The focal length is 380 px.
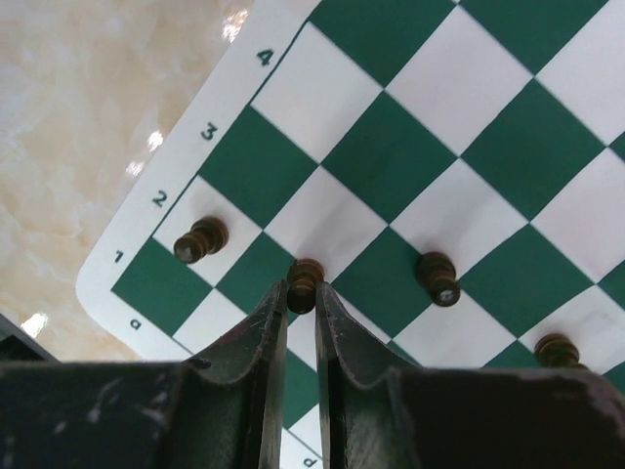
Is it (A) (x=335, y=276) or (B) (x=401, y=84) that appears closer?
(B) (x=401, y=84)

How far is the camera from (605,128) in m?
0.135

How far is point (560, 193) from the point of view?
5.59 inches

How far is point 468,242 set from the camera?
15.2cm

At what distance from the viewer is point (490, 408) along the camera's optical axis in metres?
0.032

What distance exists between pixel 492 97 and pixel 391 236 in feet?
0.208

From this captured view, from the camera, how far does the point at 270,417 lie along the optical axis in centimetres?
7.5

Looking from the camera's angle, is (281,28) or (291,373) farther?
(291,373)

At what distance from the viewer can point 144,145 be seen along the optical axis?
16.2 cm

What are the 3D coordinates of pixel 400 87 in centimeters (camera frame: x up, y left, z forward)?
(5.5, -3.2, 14.0)

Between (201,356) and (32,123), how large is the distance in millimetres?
152

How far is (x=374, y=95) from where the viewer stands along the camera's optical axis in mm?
142

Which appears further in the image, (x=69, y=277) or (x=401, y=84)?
(x=69, y=277)

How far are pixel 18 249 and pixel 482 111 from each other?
218 millimetres

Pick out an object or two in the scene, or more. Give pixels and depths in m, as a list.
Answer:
- dark brown pawn (306, 276): 0.159 m
- board (391, 156): 0.148 m

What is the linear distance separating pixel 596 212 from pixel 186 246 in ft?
0.507

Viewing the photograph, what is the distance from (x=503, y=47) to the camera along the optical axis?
0.132 m

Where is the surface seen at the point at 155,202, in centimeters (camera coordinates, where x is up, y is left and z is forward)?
(1.5, 6.9, 16.8)
